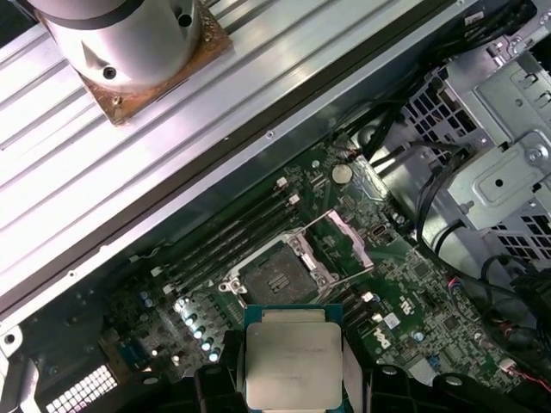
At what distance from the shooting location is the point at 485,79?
26.4 centimetres

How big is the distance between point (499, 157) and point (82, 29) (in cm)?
35.1

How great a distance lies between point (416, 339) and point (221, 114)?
0.992 feet

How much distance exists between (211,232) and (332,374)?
21.4 centimetres

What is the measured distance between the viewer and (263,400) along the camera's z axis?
0.487 ft

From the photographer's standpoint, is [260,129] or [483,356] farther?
[483,356]

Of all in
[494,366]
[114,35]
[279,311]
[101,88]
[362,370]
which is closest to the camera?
[362,370]

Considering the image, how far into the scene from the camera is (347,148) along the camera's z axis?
0.34 metres

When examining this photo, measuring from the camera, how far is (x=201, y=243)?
0.34 m

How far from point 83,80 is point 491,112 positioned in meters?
0.39

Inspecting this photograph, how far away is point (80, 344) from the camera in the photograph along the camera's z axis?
258 mm

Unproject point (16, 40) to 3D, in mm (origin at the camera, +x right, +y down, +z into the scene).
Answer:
(-290, -192, 382)

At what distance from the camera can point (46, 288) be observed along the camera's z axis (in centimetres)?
19.1

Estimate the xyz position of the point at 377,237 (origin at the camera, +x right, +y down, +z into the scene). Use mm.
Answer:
(103, 27, 338)

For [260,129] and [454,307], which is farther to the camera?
[454,307]

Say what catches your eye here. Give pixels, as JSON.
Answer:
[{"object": "cpu cover", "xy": [347, 243]}]

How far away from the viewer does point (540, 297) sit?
0.26 meters

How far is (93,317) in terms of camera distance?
282 millimetres
